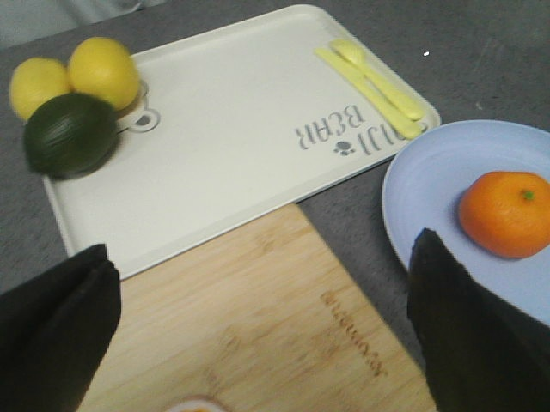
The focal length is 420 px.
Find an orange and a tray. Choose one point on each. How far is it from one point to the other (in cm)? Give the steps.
Orange: pixel (504, 208), depth ≈ 31.7 cm
Tray: pixel (243, 126), depth ≈ 44.1 cm
Difference across the image ≈ 22.0 cm
Depth difference = 44.1 − 31.7 = 12.4 cm
Straight-line distance = √(difference across the image² + depth difference²) = √(22.0² + 12.4²) = 25.3 cm
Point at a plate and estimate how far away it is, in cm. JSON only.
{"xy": [428, 175], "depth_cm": 39.4}
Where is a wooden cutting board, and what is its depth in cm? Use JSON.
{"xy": [254, 321], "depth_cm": 31.1}
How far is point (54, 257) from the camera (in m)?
0.35
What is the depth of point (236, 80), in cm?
48.4
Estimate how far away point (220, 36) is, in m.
0.53
